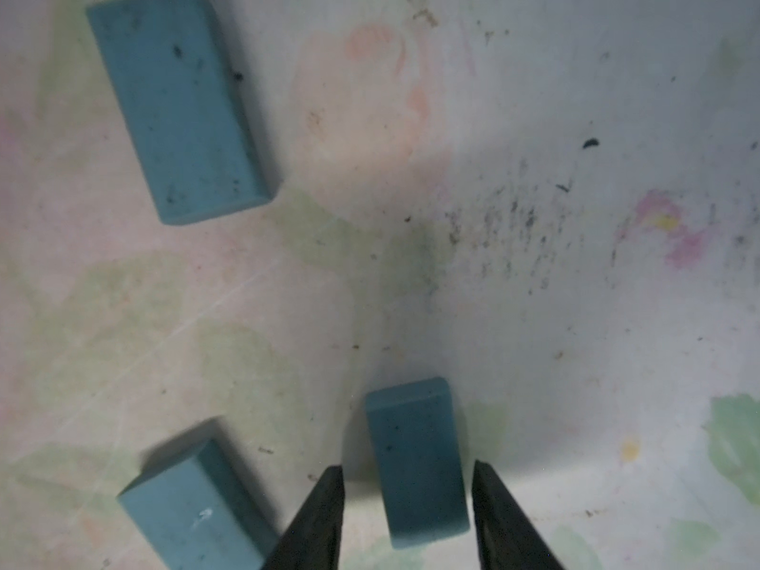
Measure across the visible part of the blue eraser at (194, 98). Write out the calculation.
True span ~ 2.6 cm
Edge pixels: (126, 123), (235, 84)
Span in pixels = sqrt((235 - 126)**2 + (123 - 84)**2) = 116 px
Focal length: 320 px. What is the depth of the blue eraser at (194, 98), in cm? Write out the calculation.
Depth = focal length * true span / span in pixels = 320 * 2.6 / 116 = 7.2 cm
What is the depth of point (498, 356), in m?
0.100
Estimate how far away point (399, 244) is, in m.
0.092
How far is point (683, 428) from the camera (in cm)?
11.1
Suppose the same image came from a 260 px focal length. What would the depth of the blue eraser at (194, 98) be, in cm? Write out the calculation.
Depth = focal length * true span / span in pixels = 260 * 2.6 / 116 = 5.8 cm
